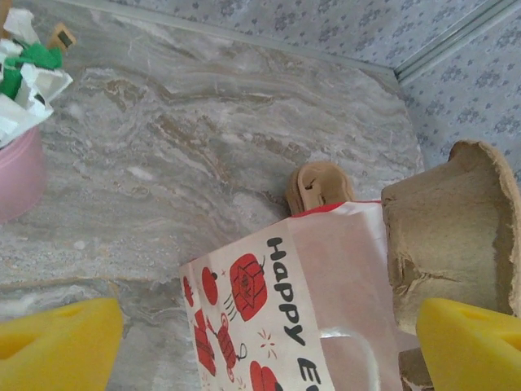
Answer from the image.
Operator: If the camera pans left, does the brown pulp cup carrier located at x=451, y=216 leave the frame later or earlier than whatever is at the centre right now?
Robot: Earlier.
Operator: Which half of the frame is the better place to drop a tool that must not touch the brown pulp cup carrier located at x=451, y=216, left or right?
Robot: Left.
